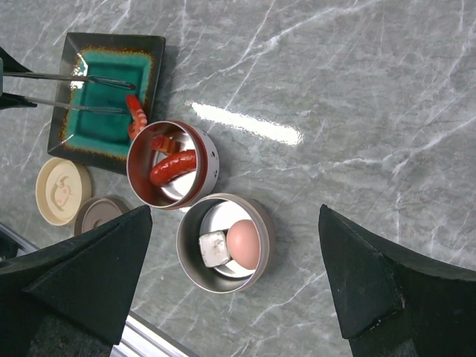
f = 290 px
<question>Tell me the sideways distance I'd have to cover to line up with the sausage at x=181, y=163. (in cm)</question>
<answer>7.7 cm to the left.</answer>
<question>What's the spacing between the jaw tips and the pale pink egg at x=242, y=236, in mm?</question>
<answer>Approximately 190 mm.</answer>
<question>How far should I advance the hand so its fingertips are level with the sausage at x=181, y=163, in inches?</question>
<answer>Approximately 6.8 in.</answer>
